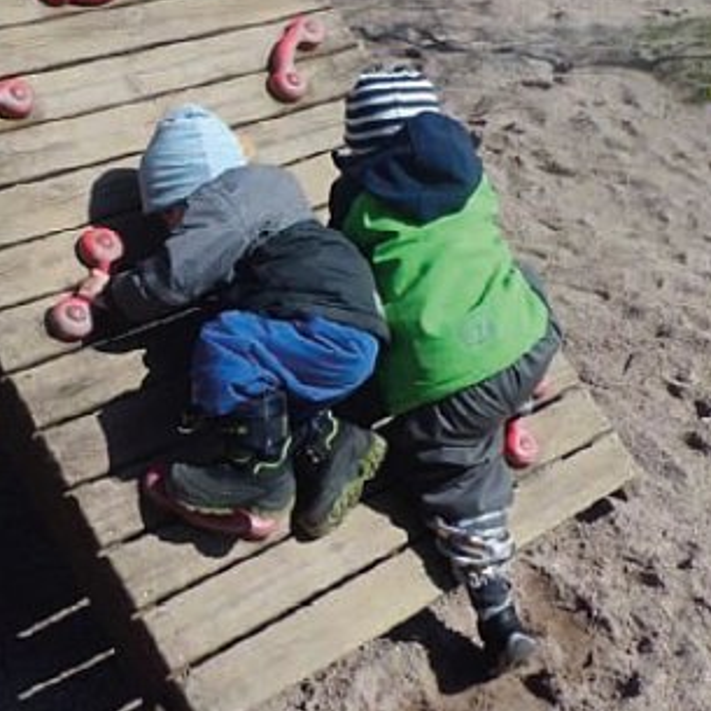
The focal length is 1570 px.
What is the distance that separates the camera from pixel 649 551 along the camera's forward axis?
4124 mm

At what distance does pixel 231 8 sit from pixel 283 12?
161 millimetres

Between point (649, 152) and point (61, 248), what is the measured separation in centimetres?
371

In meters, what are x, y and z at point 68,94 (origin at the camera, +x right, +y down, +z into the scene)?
(-0.72, -0.65, 3.91)

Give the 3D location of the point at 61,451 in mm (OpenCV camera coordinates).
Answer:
(-626, 202, 3384)

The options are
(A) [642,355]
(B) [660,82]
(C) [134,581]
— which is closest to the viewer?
(C) [134,581]

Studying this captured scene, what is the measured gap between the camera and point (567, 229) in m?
6.00

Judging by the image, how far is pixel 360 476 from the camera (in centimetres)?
356

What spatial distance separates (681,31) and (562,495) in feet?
16.8

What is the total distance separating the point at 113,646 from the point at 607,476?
1322 mm

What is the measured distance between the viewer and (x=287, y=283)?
3398 mm

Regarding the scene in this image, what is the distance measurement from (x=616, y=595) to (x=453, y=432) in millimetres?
712

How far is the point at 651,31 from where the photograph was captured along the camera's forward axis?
8450 mm

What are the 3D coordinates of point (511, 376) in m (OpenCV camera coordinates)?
(0.36, 0.05, 3.59)

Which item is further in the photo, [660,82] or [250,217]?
[660,82]

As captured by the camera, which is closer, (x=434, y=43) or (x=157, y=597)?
(x=157, y=597)

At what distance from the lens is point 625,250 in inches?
230

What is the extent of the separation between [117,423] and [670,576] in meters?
1.48

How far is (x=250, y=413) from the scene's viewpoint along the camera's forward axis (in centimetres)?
333

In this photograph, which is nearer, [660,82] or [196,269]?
[196,269]

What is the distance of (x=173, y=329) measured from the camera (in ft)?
12.1

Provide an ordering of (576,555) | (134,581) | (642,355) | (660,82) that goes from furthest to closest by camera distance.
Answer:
(660,82) > (642,355) > (576,555) > (134,581)

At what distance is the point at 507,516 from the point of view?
377 cm
